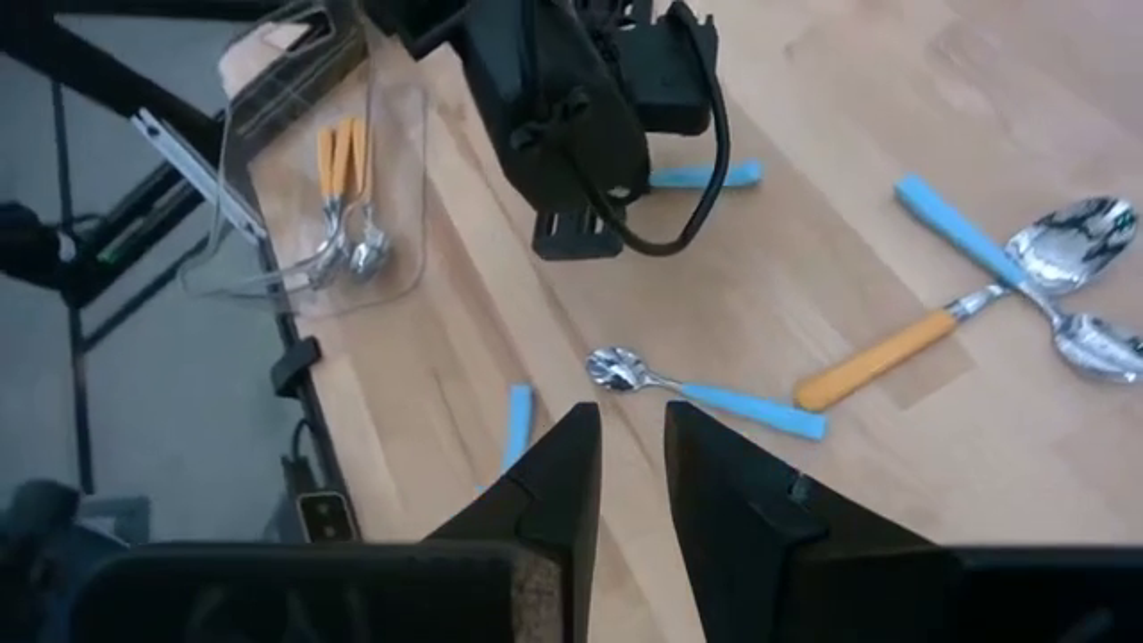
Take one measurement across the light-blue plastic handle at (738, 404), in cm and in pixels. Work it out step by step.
Real span ≈ 9.0 cm
Edge pixels: (681, 387), (826, 430)
Span in the image = √((826 - 681)² + (430 - 387)²) = 151 px
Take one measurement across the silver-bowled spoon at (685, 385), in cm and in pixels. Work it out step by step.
Real span ≈ 15.6 cm
Edge pixels: (586, 361), (825, 421)
Span in the image = √((825 - 586)² + (421 - 361)²) = 246 px
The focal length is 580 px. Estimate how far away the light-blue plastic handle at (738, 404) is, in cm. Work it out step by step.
Depth = focal length · real span / span in the image = 580 · 9.0 / 151 = 34.6 cm
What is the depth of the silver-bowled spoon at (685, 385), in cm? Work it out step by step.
Depth = focal length · real span / span in the image = 580 · 15.6 / 246 = 36.8 cm
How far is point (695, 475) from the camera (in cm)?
8.6
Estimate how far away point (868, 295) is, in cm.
34.8
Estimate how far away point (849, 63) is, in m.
0.39
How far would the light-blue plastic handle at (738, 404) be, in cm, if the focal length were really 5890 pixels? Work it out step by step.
Depth = focal length · real span / span in the image = 5890 · 9.0 / 151 = 351.1 cm
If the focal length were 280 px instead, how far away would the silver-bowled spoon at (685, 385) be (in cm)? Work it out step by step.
Depth = focal length · real span / span in the image = 280 · 15.6 / 246 = 17.8 cm
